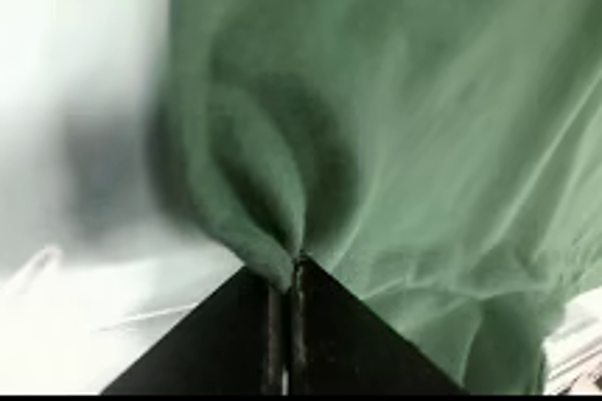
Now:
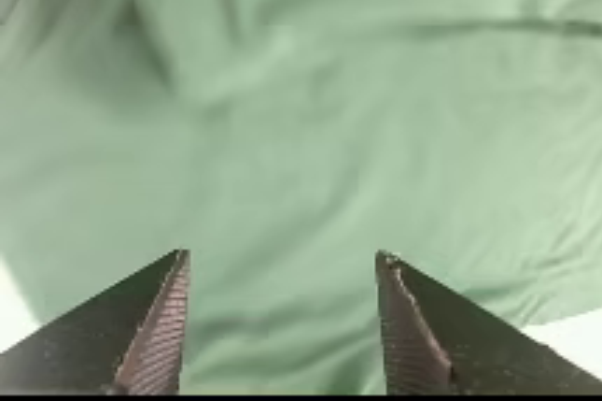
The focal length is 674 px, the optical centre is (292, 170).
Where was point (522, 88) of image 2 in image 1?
out of view
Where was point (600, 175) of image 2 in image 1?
out of view
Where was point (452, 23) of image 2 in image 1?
out of view
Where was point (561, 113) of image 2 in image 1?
out of view
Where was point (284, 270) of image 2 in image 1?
[417, 155]
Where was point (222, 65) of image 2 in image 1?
out of view
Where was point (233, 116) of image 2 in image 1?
out of view
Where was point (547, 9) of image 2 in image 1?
out of view
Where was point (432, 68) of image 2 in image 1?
out of view
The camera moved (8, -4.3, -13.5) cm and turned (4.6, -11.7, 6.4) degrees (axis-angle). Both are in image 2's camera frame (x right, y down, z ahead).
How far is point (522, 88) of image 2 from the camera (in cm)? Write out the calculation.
Same point in image 1: out of view, so can't triangulate
Depth ~ 33.8 cm
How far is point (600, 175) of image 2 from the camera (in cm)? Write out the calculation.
Same point in image 1: out of view, so can't triangulate
Depth ~ 42.0 cm
